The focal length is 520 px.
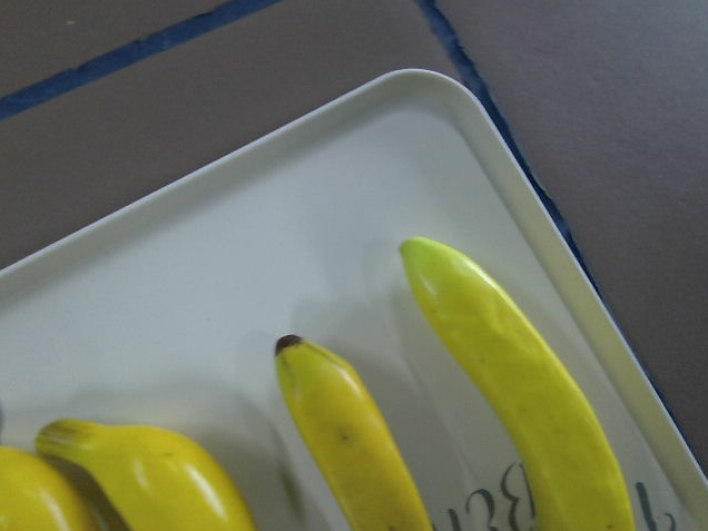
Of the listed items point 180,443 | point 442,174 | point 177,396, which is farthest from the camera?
point 442,174

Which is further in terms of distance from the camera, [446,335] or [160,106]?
[160,106]

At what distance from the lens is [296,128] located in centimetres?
23.4

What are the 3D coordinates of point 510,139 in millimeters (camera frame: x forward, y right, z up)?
(255, 77, 62)

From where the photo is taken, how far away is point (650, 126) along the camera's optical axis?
263 mm

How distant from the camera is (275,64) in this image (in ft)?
0.811

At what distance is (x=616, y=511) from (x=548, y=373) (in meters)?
0.060

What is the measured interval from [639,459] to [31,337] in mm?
279

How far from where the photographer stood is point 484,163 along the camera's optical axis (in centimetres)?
24.8

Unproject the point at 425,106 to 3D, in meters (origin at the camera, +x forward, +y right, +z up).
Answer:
(0.248, 0.034, 0.076)

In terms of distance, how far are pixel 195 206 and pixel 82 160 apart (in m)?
0.054

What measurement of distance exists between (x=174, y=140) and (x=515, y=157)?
0.163m

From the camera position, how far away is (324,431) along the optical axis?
202 millimetres

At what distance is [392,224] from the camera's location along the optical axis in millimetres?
242

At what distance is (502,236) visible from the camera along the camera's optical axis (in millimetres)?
247

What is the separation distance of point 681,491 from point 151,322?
254 mm

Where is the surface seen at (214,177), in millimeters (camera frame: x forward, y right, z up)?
(231, -62, 39)

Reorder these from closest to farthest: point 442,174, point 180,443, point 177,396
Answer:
1. point 180,443
2. point 177,396
3. point 442,174

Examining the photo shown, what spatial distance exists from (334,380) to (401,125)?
4.87 inches

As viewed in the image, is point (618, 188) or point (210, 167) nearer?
point (210, 167)

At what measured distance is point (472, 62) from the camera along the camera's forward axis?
0.257 m

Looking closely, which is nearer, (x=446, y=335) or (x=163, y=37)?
(x=446, y=335)

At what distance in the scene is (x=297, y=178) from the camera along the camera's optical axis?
9.44 inches
